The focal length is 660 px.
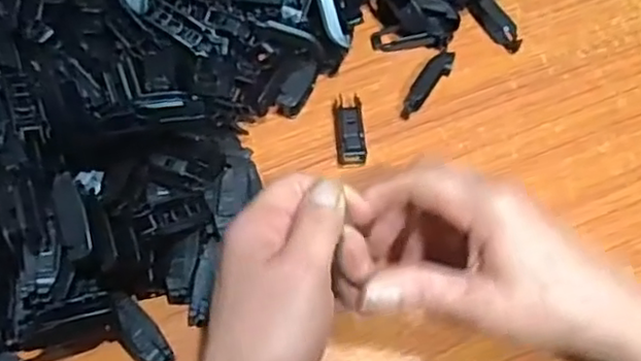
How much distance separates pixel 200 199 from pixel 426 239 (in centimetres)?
13.1

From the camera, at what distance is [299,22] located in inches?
17.05

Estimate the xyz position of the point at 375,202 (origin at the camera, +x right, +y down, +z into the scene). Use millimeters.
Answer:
(28, 11, 343)

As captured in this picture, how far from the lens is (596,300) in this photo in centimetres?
29.6

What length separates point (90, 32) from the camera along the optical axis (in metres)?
0.390

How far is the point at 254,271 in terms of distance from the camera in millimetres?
287

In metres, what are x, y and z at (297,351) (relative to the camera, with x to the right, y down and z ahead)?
(-0.010, 0.073, 0.284)

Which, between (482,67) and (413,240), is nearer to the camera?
(413,240)

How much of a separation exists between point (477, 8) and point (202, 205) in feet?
0.789

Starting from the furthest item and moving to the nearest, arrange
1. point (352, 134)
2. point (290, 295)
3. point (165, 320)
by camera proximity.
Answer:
point (352, 134), point (165, 320), point (290, 295)

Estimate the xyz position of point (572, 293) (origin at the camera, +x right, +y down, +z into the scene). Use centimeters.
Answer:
(11.3, 5.0, 29.7)

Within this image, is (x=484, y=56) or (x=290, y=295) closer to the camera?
(x=290, y=295)

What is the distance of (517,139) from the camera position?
435 mm

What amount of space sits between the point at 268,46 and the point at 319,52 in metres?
0.035

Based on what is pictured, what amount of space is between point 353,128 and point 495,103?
10.1cm

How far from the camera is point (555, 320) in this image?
11.68 inches

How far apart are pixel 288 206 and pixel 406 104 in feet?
0.476

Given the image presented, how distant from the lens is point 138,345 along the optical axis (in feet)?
1.170

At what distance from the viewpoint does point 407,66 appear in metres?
0.459

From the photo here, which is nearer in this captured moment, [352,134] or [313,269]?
[313,269]

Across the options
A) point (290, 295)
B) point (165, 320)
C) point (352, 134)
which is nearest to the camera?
point (290, 295)

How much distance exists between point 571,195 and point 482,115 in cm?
7.7

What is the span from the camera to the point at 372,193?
34.6 centimetres
